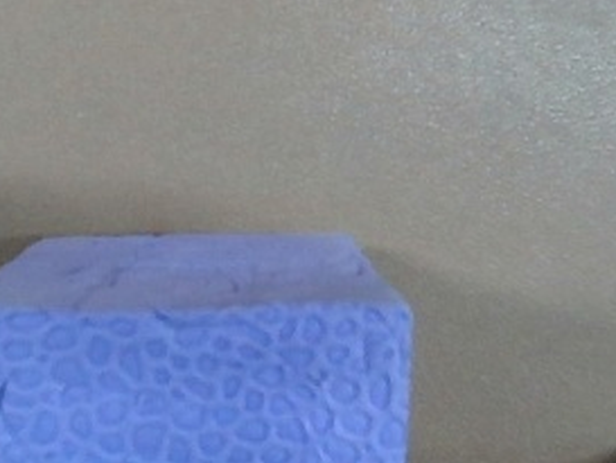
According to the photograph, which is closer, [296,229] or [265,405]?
[265,405]

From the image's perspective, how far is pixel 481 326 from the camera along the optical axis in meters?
0.190

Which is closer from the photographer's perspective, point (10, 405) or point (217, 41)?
point (10, 405)

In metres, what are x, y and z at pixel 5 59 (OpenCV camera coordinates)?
(-0.062, -0.035, 0.173)

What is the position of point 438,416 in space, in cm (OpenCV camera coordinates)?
(2.7, 3.9, 19.1)

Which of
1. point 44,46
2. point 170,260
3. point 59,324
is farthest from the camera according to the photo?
point 44,46

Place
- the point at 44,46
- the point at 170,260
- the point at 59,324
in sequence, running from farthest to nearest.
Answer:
the point at 44,46, the point at 170,260, the point at 59,324

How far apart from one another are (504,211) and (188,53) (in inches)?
2.92

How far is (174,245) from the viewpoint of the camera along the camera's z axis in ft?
0.548

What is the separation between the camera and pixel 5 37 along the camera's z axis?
173mm

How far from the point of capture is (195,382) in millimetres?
109

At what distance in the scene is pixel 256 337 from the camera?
108mm

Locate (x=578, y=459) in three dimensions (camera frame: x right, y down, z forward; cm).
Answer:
(5.7, 4.8, 19.5)

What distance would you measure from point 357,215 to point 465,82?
0.119 ft

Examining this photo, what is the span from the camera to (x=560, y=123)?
18.7 cm

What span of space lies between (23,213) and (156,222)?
0.027 m

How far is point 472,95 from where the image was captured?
7.27 inches

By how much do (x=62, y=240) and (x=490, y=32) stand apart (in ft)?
0.324

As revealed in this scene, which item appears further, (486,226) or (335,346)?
(486,226)

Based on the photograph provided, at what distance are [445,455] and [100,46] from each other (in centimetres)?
11.2

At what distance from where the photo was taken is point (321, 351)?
0.359ft

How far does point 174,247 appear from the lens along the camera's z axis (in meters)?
0.163

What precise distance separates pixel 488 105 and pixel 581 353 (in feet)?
0.185
